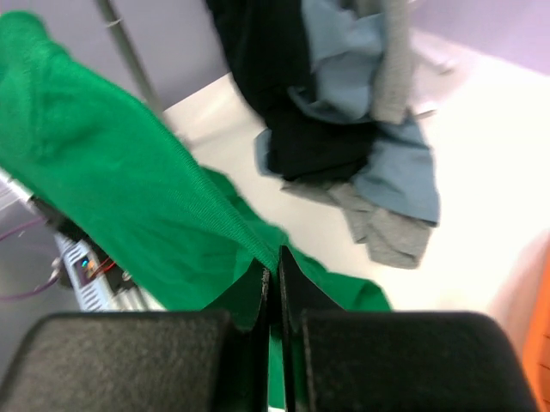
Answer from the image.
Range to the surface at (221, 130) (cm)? ~68.6 cm
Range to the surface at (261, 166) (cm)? ~59.9 cm
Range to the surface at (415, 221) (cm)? ~47.4 cm
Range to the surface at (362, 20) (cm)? ~39.2 cm
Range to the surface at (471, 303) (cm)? ~41.0 cm
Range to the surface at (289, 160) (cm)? ~52.3 cm
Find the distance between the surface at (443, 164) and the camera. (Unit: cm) ~53.5 cm
